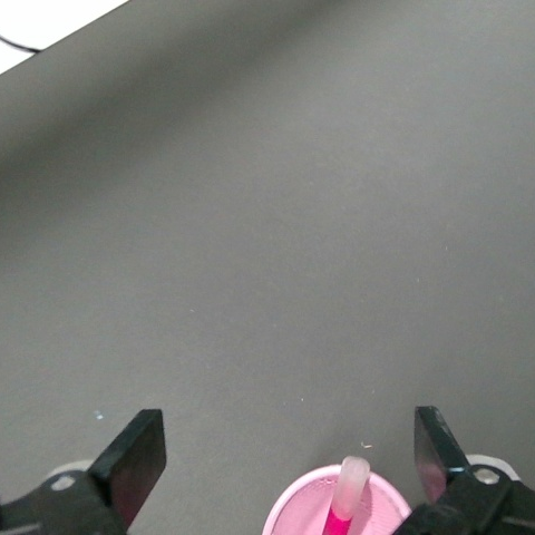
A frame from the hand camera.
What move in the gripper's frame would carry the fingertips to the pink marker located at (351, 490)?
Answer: 0.031 meters to the right, 0.084 meters down, 0.098 meters forward
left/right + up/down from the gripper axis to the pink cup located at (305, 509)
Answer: 0.002 meters to the right, 0.119 meters down
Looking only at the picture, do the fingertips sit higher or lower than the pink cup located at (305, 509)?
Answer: Higher
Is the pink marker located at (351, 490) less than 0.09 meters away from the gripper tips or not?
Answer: No
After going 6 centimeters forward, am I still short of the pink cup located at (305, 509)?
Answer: Yes
